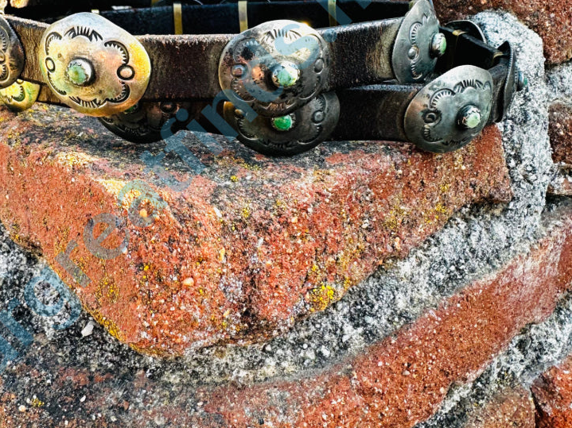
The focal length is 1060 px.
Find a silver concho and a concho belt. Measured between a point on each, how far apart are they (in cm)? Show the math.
Silver concho: pixel (287, 126), depth ≈ 39.2 cm
Concho belt: pixel (226, 56), depth ≈ 37.3 cm
Offset across the image ≈ 3.3 cm
Depth offset = 39.2 - 37.3 = 1.9 cm
Distance = √(offset across the image² + depth offset²) = √(3.3² + 1.9²) = 3.8 cm
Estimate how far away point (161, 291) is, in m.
0.354
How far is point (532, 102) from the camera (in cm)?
45.9
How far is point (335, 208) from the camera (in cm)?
38.2
